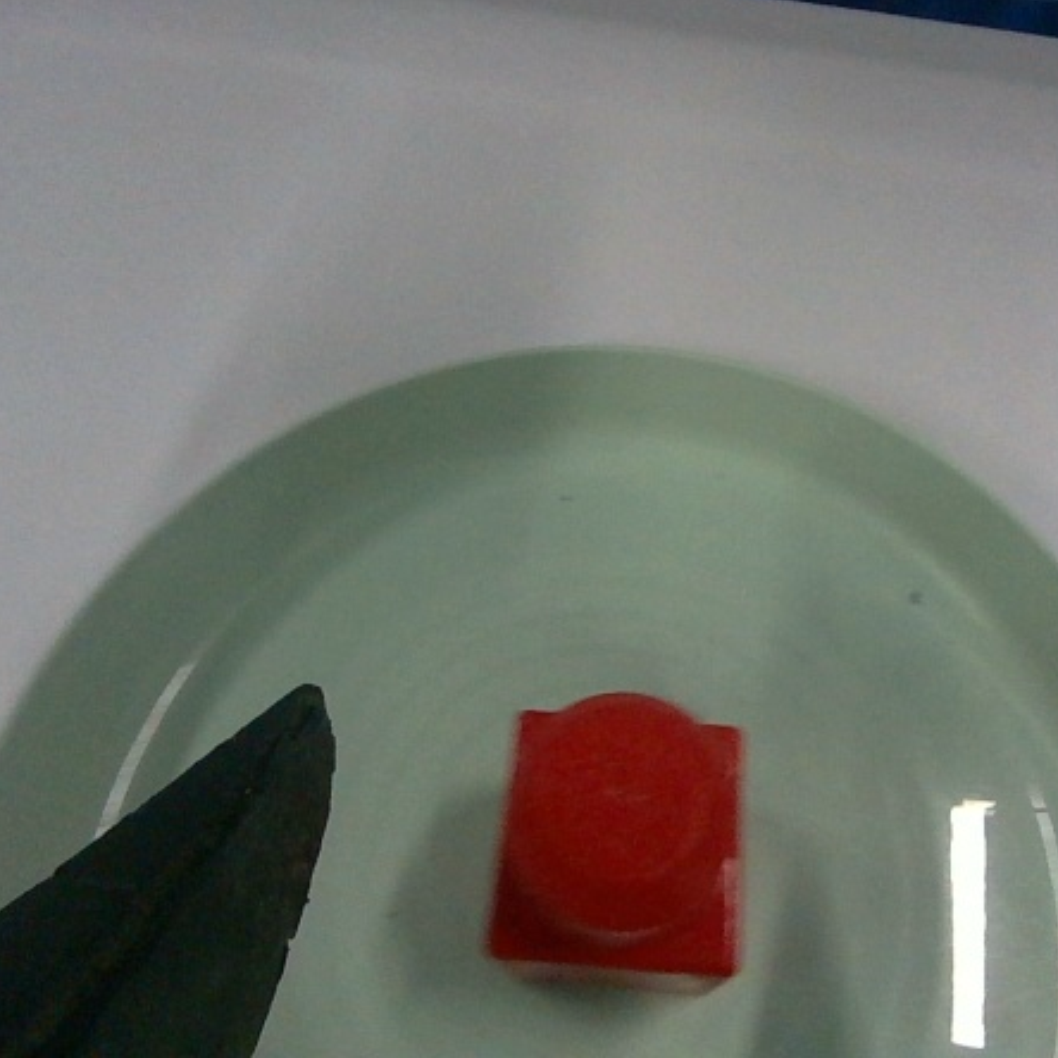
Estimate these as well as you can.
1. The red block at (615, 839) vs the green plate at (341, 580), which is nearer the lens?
red block
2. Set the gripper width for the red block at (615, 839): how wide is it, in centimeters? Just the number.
3
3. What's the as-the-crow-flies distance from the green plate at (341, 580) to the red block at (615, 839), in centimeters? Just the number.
9
